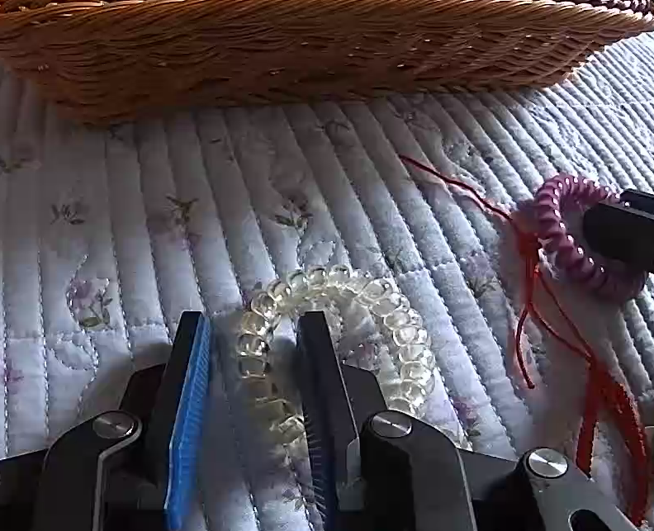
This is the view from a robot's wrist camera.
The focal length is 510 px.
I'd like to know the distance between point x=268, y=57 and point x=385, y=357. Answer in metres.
0.093 metres
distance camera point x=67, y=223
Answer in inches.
5.3 inches
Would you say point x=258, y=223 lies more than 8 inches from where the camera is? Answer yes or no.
No
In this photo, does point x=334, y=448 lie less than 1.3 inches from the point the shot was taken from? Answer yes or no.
No
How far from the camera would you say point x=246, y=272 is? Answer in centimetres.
13.8 centimetres
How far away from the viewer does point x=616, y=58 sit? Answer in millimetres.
272 millimetres
